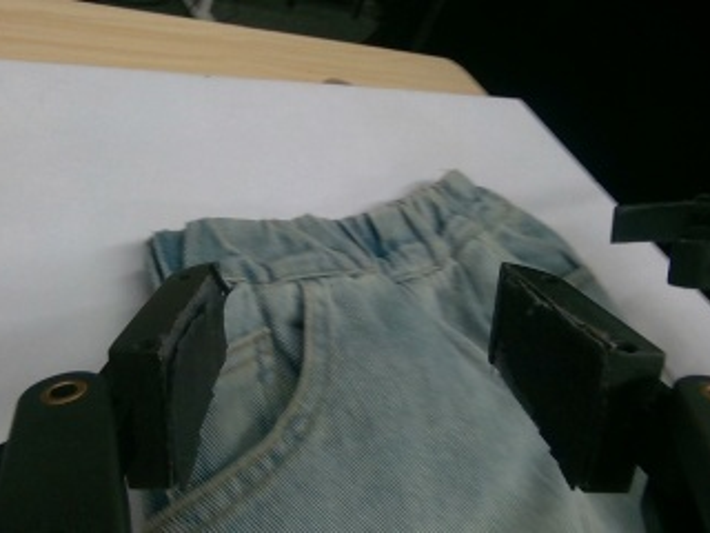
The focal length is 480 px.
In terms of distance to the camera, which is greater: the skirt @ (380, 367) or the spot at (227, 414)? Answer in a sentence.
From the camera's viewpoint, the farther of the skirt @ (380, 367) and the spot at (227, 414) is the skirt @ (380, 367).
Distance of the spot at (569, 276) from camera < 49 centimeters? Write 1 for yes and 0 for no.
1
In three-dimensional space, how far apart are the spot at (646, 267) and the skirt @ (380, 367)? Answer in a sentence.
The 3D distance between the spot at (646, 267) and the skirt @ (380, 367) comes to 0.382 meters.
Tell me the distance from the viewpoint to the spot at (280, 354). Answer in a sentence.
The spot at (280, 354) appears at a camera distance of 0.166 meters.
